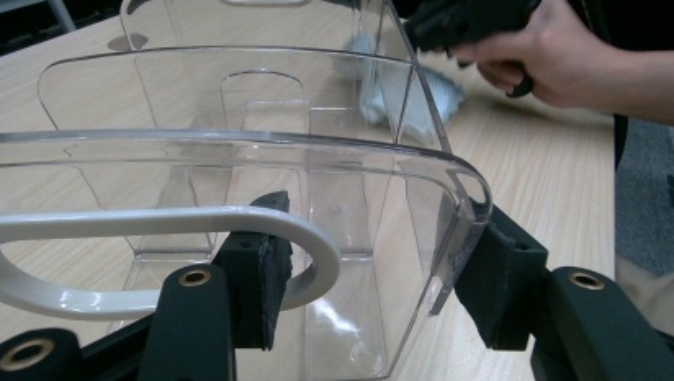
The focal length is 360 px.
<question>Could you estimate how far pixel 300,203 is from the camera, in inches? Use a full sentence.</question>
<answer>Pixel 300,203 is at a depth of 3.1 inches.</answer>
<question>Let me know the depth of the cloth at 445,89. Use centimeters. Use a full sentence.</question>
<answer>The estimated depth of the cloth at 445,89 from the camera is 31.1 centimeters.</answer>
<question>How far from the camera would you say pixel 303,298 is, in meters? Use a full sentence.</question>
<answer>The camera sees pixel 303,298 at a depth of 0.095 meters.</answer>
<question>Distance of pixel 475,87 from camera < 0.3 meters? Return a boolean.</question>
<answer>False</answer>
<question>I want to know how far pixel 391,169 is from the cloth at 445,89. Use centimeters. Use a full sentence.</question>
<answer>The distance separating pixel 391,169 and the cloth at 445,89 is roughly 26.8 centimeters.</answer>
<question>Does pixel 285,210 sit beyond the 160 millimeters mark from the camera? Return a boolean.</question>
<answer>False</answer>
